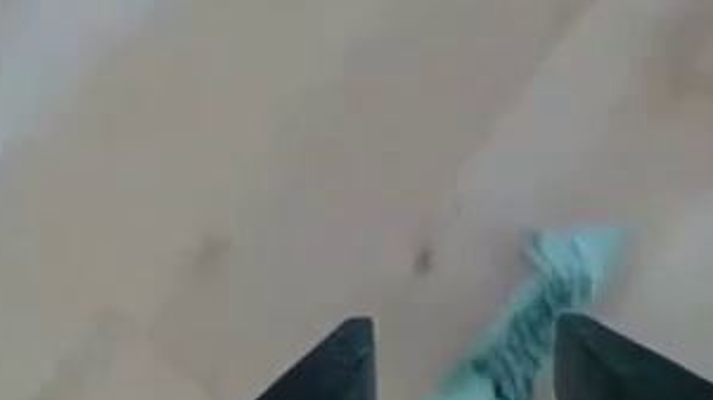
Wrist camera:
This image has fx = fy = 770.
So how far away from us is the twisted sachet at pixel column 522, row 330 in this picture? Answer in a sentence. -> Seen from the camera, the twisted sachet at pixel column 522, row 330 lies at a depth of 16 cm.
So how far away from us is the spot at column 197, row 164 in this picture? Answer in a sentence. -> Seen from the camera, the spot at column 197, row 164 lies at a depth of 19 cm.
So how far away from us is the spot at column 695, row 252 in this picture? Answer in a sentence. -> Seen from the camera, the spot at column 695, row 252 lies at a depth of 16 cm.
So how far away from us is the spot at column 150, row 202 in this picture? Answer in a sentence. -> Seen from the camera, the spot at column 150, row 202 lies at a depth of 19 cm.
So how far away from us is the spot at column 541, row 166 in this picture? Answer in a sentence. -> Seen from the camera, the spot at column 541, row 166 lies at a depth of 17 cm.
So how far away from us is the spot at column 586, row 5 in this picture? Answer in a sentence. -> Seen from the camera, the spot at column 586, row 5 lies at a depth of 18 cm.
How far is the spot at column 29, row 150 from where the picture was taken? Answer in a sentence. -> The spot at column 29, row 150 lies at roughly 20 cm from the camera.
